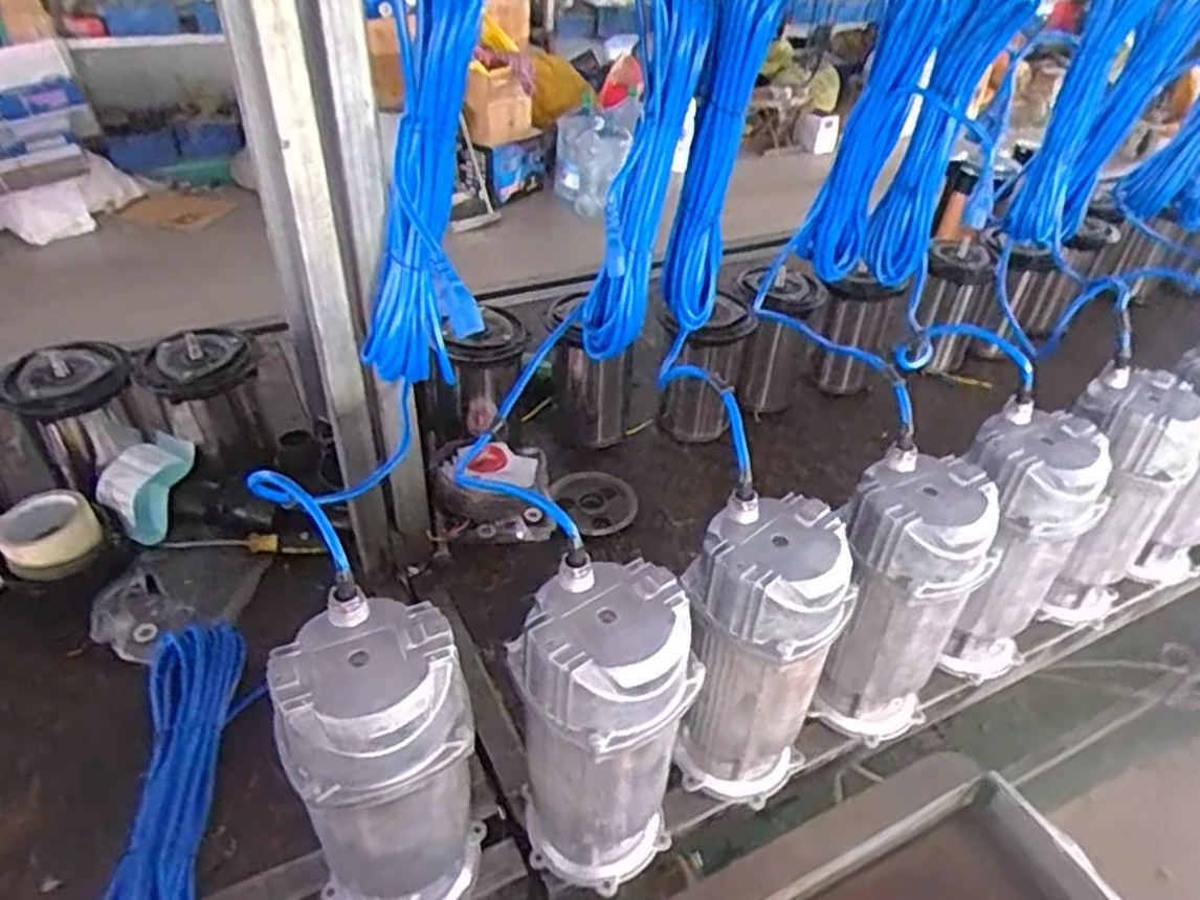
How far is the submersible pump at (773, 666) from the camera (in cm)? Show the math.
Edges: (771, 497), (759, 802)
Actual size ≈ 28.3 cm
Size in the image = √((771 - 759)² + (802 - 497)²) = 305 px
Focal length ≈ 810 px
Depth = focal length × actual size / size in the image = 810 × 28.3 / 305 = 75.2 cm
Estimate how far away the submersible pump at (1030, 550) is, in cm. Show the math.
Edges: (1015, 400), (978, 684)
Actual size ≈ 31.1 cm
Size in the image = √((1015 - 978)² + (684 - 400)²) = 286 px
Depth = focal length × actual size / size in the image = 810 × 31.1 / 286 = 88.1 cm
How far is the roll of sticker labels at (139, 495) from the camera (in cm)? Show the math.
Edges: (169, 434), (129, 538)
Actual size ≈ 13.7 cm
Size in the image = √((169 - 129)² + (538 - 434)²) = 111 px
Depth = focal length × actual size / size in the image = 810 × 13.7 / 111 = 100.0 cm
